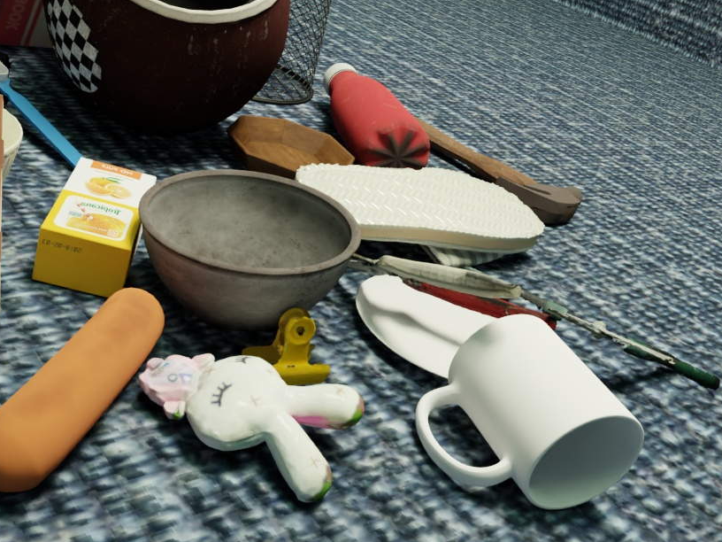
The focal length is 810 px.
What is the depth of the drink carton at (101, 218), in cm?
57.1
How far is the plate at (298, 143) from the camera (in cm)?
79.6
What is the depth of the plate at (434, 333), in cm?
59.6
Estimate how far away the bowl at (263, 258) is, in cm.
54.4
